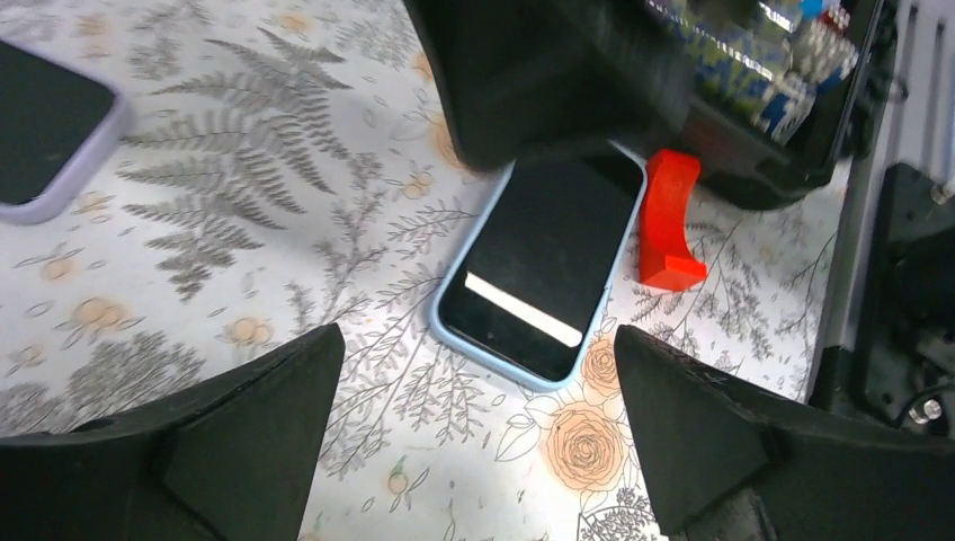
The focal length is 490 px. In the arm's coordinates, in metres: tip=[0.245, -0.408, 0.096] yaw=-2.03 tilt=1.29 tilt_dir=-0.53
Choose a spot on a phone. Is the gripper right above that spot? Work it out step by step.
Phone: at (525, 284)
Where the gripper would land: (431, 385)
Error right in the picture: about 0.042 m
Error up in the picture: about 0.049 m
Picture right, in the arm's axes = (cos(yaw), sin(yaw)) = (cos(-2.03), sin(-2.03)) = (-0.443, -0.896)
Picture up, in the arm's axes = (-sin(yaw), cos(yaw)) = (0.896, -0.443)
Move = error right * picture right + error up * picture up = 0.042 * (-0.443, -0.896) + 0.049 * (0.896, -0.443) = (0.025, -0.059) m
New position = tip + move = (0.245, -0.408) + (0.025, -0.059) = (0.270, -0.467) m
Length of the move = sqrt(0.025^2 + (-0.059)^2) = 0.064 m
Lined up (within 0.02 m)? 0.064 >= 0.02, so no
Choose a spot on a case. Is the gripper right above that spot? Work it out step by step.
Case: at (465, 348)
Where the gripper would land: (431, 385)
Error right in the picture: about 0.013 m
Error up in the picture: about 0.016 m
Picture right, in the arm's axes = (cos(yaw), sin(yaw)) = (cos(-2.03), sin(-2.03)) = (-0.443, -0.896)
Picture up, in the arm's axes = (-sin(yaw), cos(yaw)) = (0.896, -0.443)
Move = error right * picture right + error up * picture up = 0.013 * (-0.443, -0.896) + 0.016 * (0.896, -0.443) = (0.009, -0.019) m
New position = tip + move = (0.245, -0.408) + (0.009, -0.019) = (0.254, -0.427) m
Length of the move = sqrt(0.009^2 + (-0.019)^2) = 0.021 m
Lined up (within 0.02 m)? 0.021 >= 0.02, so no
